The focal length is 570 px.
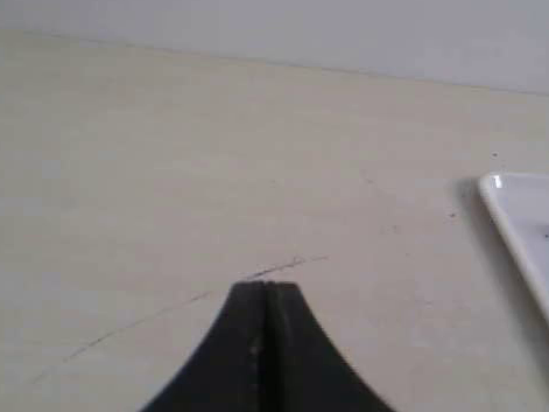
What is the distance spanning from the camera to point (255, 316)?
0.100 metres

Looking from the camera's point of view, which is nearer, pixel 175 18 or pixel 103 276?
pixel 103 276

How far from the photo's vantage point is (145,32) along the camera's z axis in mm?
675

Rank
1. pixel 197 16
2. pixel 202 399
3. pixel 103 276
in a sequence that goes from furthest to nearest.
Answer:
pixel 197 16 → pixel 103 276 → pixel 202 399

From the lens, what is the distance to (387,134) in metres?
0.571

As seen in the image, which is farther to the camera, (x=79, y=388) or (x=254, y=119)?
(x=254, y=119)

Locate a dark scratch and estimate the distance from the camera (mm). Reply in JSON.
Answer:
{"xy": [185, 300], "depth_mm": 368}

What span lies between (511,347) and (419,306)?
5.8 cm

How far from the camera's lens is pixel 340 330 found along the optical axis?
36.2 centimetres

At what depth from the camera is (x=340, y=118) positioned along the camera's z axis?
23.32 inches

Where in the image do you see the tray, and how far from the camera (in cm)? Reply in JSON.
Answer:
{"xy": [533, 250], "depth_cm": 44.5}

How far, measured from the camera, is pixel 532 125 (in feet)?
2.027

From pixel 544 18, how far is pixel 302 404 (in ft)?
2.196

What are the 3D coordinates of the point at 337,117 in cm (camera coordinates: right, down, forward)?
(6.6, -9.2, 59.4)

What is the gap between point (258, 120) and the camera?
1.872ft

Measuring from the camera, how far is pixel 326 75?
67.6 centimetres

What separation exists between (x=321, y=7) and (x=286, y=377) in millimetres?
614

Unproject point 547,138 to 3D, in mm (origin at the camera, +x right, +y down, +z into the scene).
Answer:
(281, -70, 598)

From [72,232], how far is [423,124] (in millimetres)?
368
